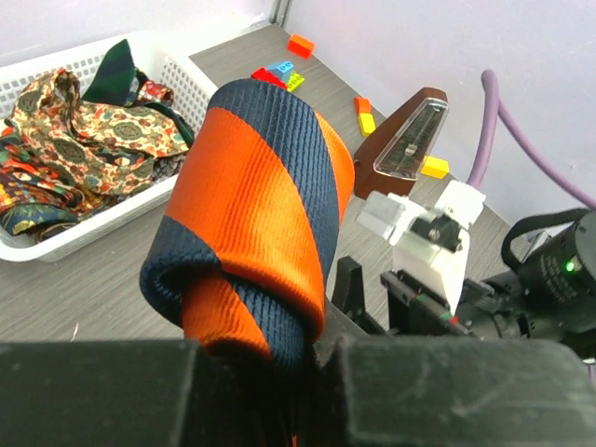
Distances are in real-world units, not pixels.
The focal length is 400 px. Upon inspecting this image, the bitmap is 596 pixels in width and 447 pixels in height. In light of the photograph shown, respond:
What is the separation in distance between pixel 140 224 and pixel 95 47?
0.864 feet

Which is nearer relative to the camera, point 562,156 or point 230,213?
point 230,213

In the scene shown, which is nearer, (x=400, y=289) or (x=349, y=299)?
(x=400, y=289)

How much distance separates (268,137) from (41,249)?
1.398ft

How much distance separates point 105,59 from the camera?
573 mm

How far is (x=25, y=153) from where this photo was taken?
1.616 feet

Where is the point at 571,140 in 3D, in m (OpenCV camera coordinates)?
(0.447, -0.136, 0.665)

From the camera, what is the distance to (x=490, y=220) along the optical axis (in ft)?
2.518

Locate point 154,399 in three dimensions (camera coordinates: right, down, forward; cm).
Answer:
(-1.1, 1.4, 3.2)

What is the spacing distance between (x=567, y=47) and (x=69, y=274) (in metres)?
0.773

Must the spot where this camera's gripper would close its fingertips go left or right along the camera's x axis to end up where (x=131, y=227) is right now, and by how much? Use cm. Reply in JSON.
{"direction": "left", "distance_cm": 22.7}

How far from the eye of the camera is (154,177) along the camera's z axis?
58.3cm

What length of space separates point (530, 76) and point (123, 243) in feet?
2.229

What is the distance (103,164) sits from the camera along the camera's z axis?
48.8 cm

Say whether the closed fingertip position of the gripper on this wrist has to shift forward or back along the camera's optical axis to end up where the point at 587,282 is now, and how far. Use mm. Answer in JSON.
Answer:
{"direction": "forward", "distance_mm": 67}

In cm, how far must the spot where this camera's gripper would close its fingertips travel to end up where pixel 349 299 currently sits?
15.7

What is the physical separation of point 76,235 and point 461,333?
39.1 centimetres

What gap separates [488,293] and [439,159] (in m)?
0.548

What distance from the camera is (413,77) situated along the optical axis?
2.582 feet

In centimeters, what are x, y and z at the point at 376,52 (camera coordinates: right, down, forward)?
(15.7, -34.3, 81.0)

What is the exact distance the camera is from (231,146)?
73 millimetres

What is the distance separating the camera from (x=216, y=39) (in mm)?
808

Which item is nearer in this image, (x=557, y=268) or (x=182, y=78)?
(x=557, y=268)

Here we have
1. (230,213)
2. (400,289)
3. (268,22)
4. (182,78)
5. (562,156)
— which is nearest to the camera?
(230,213)

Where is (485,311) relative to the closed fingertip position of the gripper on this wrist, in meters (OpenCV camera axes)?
(0.130, 0.039, 0.116)

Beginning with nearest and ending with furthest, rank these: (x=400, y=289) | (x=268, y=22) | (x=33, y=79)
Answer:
(x=400, y=289)
(x=33, y=79)
(x=268, y=22)

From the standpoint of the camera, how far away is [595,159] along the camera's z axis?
0.658 meters
